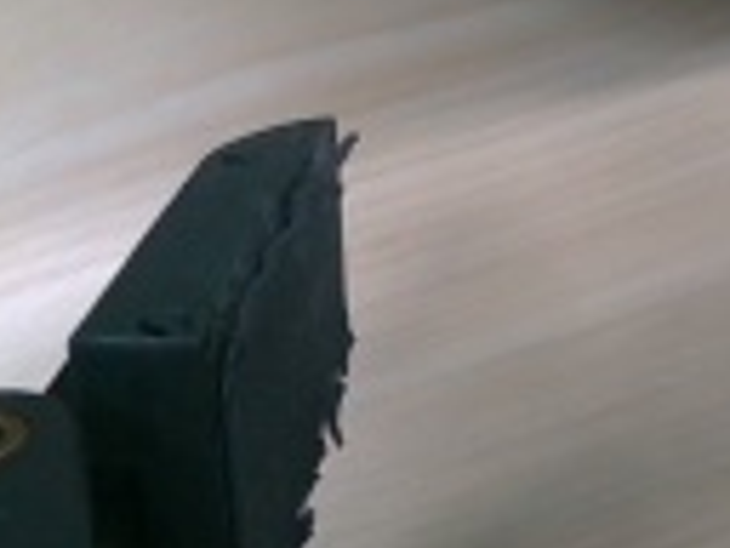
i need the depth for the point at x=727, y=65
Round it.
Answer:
That's 6 in.
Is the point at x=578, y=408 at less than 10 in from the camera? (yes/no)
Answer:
Yes
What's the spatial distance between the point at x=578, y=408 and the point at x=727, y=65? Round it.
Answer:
It's about 2 in.
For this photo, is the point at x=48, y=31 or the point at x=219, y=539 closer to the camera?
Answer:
The point at x=219, y=539 is the nearer one.
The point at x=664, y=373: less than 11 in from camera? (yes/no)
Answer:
Yes
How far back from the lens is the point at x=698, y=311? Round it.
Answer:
About 5 in from the camera.
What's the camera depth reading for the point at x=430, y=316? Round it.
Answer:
About 5 in.
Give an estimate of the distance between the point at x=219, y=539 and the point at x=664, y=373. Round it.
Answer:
Approximately 3 in.
